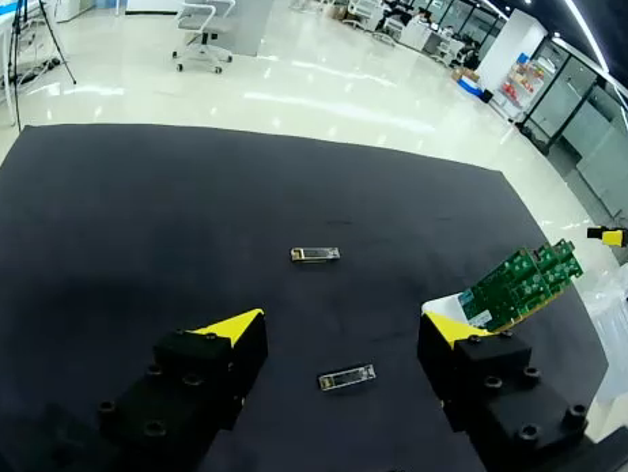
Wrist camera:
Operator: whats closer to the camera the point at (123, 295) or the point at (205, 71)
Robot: The point at (123, 295)
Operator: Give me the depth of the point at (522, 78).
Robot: Approx. 4.05 m
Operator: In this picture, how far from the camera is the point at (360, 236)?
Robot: Approx. 0.39 m
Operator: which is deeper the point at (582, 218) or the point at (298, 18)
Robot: The point at (298, 18)
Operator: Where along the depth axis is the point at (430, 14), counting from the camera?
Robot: Approx. 4.32 m
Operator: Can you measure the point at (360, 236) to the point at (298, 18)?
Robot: Approx. 5.29 m
